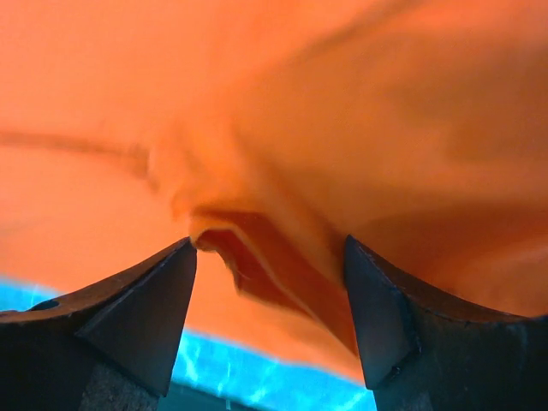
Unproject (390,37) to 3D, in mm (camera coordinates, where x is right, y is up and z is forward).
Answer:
(37, 57, 115)

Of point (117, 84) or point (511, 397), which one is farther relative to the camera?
point (117, 84)

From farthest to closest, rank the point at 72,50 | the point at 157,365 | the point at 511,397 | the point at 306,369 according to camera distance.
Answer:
the point at 306,369 > the point at 72,50 > the point at 157,365 > the point at 511,397

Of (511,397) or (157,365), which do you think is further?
(157,365)

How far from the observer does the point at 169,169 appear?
6.44 inches

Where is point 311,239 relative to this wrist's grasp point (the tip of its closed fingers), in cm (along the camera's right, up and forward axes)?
(1.9, 0.2, 0.3)

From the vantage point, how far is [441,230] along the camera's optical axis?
136 millimetres

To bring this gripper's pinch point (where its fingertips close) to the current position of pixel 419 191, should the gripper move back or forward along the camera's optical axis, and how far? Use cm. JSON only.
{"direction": "back", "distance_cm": 1.9}

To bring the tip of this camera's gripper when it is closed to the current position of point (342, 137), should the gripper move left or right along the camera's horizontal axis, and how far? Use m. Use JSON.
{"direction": "right", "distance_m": 0.030}

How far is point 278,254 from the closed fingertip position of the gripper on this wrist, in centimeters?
0.9

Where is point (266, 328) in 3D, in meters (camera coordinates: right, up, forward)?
(-0.008, -0.071, 0.192)

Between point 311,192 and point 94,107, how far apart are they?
0.374ft

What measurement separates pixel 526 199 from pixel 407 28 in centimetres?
7.3

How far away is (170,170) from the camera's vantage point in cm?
16.4

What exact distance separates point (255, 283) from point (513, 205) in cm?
11.4

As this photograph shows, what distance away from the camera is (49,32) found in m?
0.15

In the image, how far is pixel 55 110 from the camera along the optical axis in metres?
0.17

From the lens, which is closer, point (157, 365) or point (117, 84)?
point (157, 365)

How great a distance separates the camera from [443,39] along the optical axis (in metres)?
0.11

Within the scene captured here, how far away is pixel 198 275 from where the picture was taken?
192mm

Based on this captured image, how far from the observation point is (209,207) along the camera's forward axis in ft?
0.54

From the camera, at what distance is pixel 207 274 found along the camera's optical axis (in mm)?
189

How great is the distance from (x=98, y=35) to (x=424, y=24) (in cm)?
13.4

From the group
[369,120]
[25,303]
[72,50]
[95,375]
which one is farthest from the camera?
[25,303]

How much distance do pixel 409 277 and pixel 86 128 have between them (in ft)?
0.55

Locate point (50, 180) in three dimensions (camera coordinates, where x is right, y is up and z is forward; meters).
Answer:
(-0.134, 0.014, 0.193)

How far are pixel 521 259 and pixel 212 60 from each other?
144 millimetres
